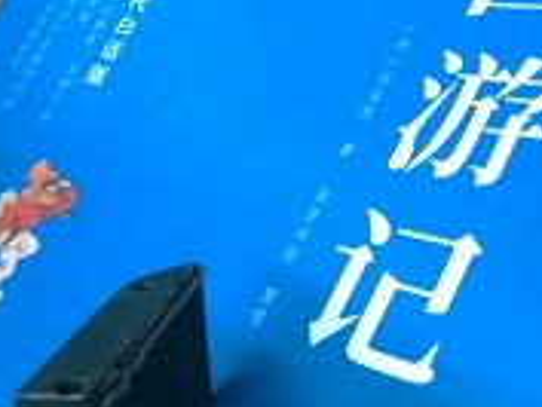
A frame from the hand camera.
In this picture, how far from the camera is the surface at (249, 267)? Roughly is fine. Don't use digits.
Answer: Four inches
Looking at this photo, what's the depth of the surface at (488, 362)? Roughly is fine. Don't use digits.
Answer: Three inches
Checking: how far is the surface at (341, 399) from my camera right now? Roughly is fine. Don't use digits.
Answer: Three inches
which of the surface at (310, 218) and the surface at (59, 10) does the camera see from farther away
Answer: The surface at (59, 10)
